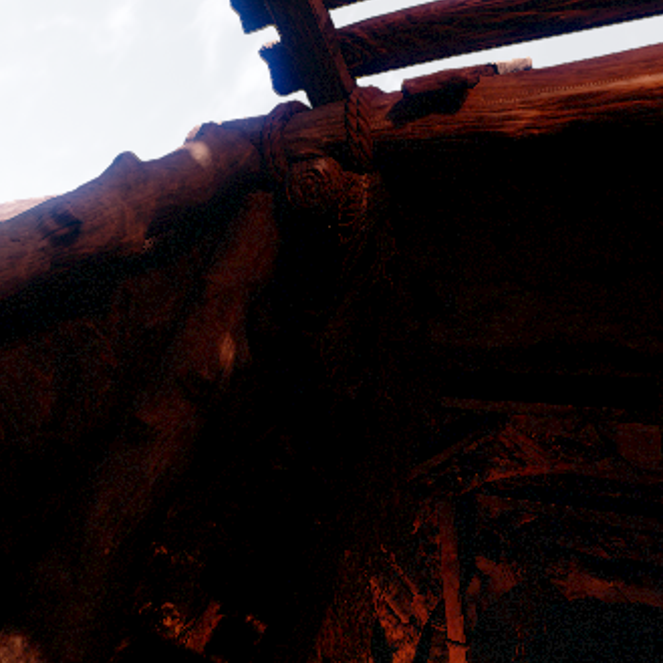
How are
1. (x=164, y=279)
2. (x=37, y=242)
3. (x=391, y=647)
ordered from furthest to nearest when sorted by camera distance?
(x=391, y=647) > (x=164, y=279) > (x=37, y=242)

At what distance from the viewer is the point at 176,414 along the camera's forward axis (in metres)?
3.08

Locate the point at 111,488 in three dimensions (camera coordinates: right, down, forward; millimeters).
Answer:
(-963, 670, 2829)

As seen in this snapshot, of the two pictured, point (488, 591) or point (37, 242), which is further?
point (488, 591)

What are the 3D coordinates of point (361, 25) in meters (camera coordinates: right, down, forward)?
(0.16, -1.73, 3.50)

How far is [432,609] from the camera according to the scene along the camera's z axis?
6.58 meters

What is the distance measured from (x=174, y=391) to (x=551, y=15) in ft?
8.65

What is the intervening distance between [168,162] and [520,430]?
400cm

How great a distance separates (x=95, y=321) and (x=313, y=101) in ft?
6.13

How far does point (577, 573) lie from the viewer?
6588mm

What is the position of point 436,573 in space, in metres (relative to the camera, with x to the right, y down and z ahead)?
(1.00, 2.33, 6.62)

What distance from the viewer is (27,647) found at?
2.49 metres

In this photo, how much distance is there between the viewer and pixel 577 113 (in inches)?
117

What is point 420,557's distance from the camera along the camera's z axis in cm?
660

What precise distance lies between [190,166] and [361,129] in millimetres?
946

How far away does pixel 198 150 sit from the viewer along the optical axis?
3.48 m

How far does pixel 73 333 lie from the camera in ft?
9.85

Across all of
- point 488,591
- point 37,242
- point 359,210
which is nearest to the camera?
point 37,242

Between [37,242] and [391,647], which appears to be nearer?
[37,242]

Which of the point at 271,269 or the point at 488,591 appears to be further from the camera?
the point at 488,591

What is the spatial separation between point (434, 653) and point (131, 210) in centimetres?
543

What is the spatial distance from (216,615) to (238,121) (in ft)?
10.3

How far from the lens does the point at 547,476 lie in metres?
6.66
